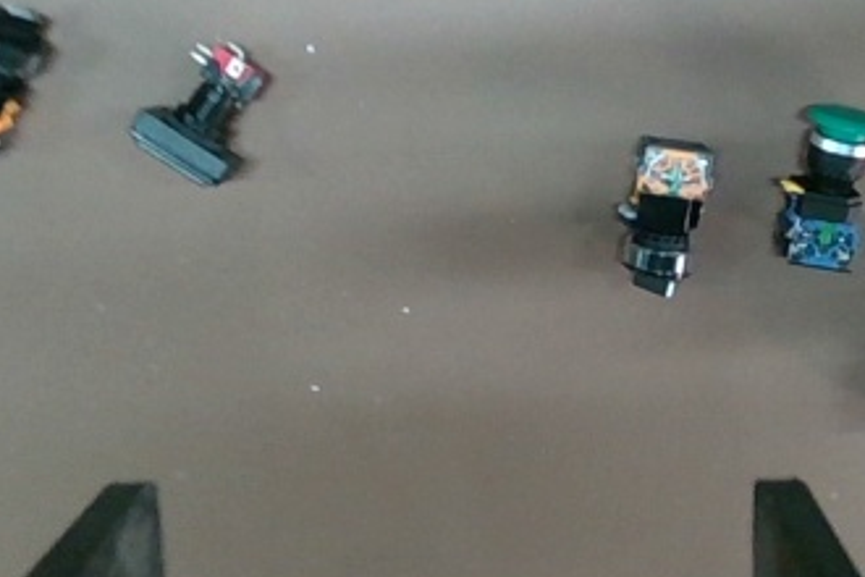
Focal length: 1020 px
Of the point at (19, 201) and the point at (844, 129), the point at (844, 129) is higher.
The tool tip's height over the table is 35.7 centimetres.
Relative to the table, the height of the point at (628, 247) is 1.8 centimetres.
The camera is 50.4 centimetres above the table.
